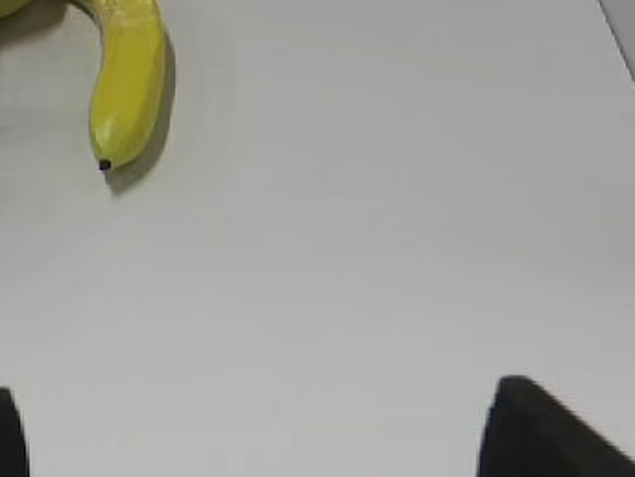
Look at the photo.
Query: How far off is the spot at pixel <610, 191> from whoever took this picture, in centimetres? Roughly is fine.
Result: Approximately 48 centimetres.
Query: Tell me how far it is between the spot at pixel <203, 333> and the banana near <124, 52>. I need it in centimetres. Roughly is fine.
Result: Just about 16 centimetres.
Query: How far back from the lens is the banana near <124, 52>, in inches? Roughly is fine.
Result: 18 inches, roughly.
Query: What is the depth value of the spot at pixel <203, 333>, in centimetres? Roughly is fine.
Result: It's roughly 41 centimetres from the lens.
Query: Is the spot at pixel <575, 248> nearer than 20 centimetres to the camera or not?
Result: no
